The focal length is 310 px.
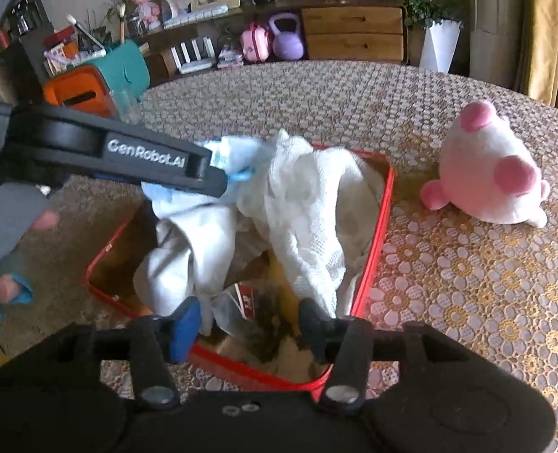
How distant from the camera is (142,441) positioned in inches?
1.60

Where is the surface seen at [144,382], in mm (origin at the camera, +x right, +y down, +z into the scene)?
(-29, 34, 57)

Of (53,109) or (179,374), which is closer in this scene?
(53,109)

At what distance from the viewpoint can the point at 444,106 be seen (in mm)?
404

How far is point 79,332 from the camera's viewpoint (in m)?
0.075

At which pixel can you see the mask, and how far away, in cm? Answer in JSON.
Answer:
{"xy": [233, 153], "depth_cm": 21.2}

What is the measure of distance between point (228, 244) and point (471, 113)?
22.6cm

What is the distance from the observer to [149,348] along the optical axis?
72mm

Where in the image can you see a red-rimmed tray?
(378, 214)

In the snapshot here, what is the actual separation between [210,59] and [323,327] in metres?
1.909

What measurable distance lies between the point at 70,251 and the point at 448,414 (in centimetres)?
38.1

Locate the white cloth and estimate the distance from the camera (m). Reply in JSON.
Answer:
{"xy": [313, 214], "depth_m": 0.176}

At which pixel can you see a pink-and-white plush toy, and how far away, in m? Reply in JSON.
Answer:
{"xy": [485, 172], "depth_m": 0.206}

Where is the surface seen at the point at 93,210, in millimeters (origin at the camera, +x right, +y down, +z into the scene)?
(-238, -21, 351)

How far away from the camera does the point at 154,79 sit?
5.571 feet

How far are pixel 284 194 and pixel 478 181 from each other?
0.528ft

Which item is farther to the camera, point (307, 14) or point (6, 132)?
point (307, 14)

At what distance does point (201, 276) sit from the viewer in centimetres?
18.6

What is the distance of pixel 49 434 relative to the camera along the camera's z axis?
1.38 inches

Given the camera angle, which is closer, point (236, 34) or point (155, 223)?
point (155, 223)

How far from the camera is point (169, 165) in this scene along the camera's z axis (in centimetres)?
12.2
